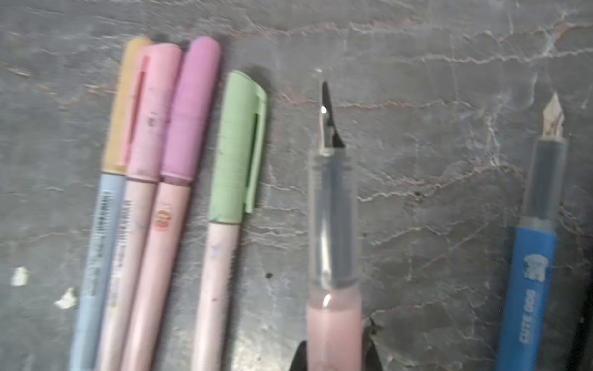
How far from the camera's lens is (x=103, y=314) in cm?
14.8

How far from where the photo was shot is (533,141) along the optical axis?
11.1 centimetres

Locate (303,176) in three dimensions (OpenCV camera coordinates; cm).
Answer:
(0.4, -0.4, 13.6)

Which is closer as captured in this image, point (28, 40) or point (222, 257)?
point (222, 257)

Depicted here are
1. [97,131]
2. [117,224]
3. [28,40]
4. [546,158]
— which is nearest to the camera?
[546,158]

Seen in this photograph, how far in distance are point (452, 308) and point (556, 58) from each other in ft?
0.32

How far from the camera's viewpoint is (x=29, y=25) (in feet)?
0.64

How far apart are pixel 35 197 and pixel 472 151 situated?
0.680 feet

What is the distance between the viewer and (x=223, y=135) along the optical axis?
136mm

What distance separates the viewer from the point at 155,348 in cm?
14.9

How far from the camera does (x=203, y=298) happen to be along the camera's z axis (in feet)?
0.44

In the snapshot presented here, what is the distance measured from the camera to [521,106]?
4.47 inches

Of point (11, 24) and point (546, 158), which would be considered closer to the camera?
point (546, 158)

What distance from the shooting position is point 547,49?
11.3cm

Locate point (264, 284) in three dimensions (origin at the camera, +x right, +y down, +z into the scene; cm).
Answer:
(-1.2, 3.8, 13.7)

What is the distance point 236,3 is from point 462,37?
0.10m

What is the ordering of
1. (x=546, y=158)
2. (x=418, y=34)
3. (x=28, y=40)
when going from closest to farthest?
(x=546, y=158) < (x=418, y=34) < (x=28, y=40)

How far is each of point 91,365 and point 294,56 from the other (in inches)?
5.98

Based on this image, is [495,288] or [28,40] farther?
[28,40]

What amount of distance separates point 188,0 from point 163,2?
0.048 ft

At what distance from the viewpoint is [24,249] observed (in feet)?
0.58

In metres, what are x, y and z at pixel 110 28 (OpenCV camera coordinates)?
(-0.095, -0.076, 0.177)

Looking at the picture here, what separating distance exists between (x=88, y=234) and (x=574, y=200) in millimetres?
207
